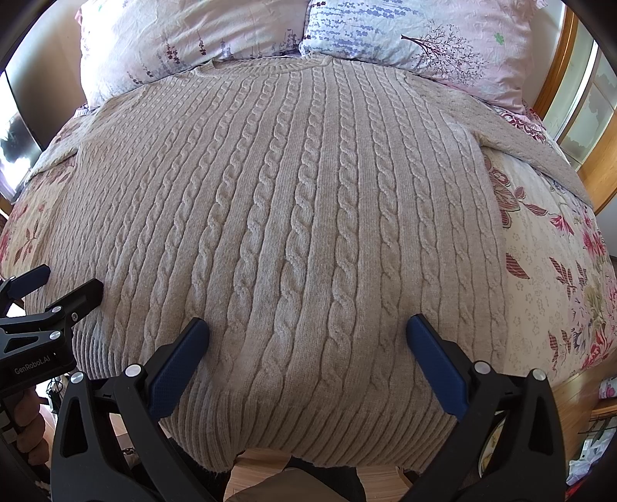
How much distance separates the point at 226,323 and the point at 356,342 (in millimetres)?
56

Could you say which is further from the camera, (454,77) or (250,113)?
(454,77)

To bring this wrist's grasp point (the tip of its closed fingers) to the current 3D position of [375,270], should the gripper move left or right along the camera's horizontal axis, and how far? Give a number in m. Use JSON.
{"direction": "right", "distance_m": 0.030}

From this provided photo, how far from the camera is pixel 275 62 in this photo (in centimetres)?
24.3

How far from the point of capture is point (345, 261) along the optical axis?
4.20 inches

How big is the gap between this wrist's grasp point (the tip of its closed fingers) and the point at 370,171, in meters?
0.093

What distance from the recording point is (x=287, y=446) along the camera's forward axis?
0.076 metres

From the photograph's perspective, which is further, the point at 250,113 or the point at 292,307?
the point at 250,113

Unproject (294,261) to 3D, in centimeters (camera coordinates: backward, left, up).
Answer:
(-10.7, 0.6, -0.4)

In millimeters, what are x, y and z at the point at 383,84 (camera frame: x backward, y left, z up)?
(-201, -83, 183)

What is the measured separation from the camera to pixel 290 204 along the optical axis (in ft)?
0.396

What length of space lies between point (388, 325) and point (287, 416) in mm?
57

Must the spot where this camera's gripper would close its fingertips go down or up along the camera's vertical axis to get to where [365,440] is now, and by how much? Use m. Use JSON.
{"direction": "down", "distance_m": 0.043}

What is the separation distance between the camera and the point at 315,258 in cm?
10.8

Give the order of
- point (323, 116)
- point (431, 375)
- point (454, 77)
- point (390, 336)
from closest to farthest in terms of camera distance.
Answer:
point (431, 375)
point (390, 336)
point (323, 116)
point (454, 77)

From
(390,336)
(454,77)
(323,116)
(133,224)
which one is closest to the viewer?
(390,336)

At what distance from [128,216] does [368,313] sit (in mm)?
152

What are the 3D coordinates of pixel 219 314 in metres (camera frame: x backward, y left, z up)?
(-0.099, 0.039, -0.027)

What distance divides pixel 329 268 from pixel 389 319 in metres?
0.035

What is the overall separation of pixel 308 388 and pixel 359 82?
0.882ft

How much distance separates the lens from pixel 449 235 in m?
0.113

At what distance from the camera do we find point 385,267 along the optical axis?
0.106 m

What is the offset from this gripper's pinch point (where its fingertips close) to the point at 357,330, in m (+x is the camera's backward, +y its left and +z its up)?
(0.036, -0.019, 0.005)

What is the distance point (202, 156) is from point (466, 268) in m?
0.176

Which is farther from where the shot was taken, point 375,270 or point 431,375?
point 375,270

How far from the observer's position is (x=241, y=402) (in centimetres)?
8.1

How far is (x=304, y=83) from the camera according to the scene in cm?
19.7
